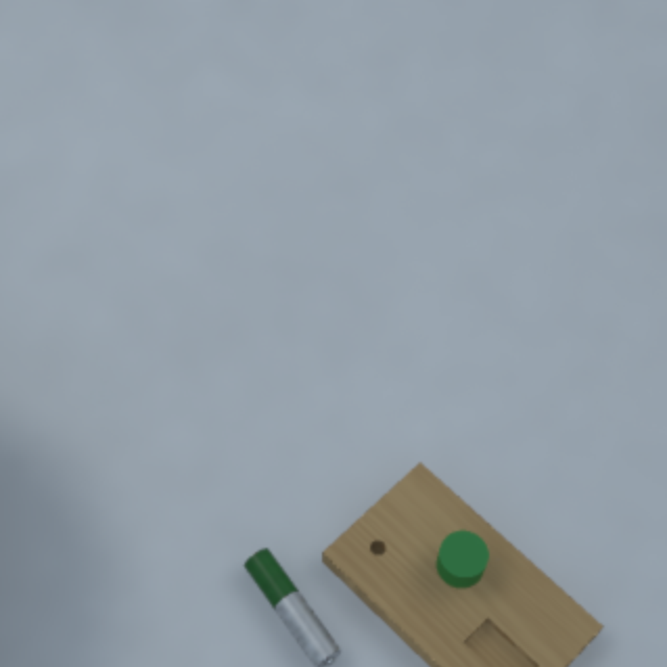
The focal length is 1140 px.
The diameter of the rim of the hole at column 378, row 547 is 0.6 centimeters.
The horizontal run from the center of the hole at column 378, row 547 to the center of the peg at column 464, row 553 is 2.9 centimeters.
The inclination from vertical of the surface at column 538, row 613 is 90°.
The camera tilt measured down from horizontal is 59°.
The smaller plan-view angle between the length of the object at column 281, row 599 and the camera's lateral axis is 55°.
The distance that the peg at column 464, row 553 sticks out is 1.2 centimeters.
